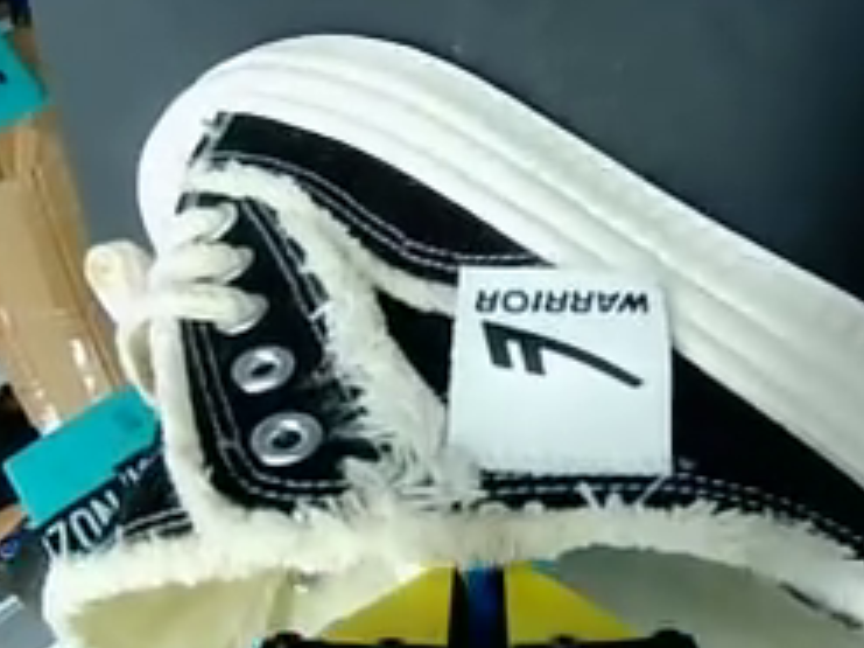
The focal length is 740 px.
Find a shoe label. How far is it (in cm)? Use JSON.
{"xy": [554, 369], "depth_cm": 11.4}
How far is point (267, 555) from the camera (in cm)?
9.3
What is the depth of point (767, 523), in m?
0.094
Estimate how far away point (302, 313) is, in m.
0.133
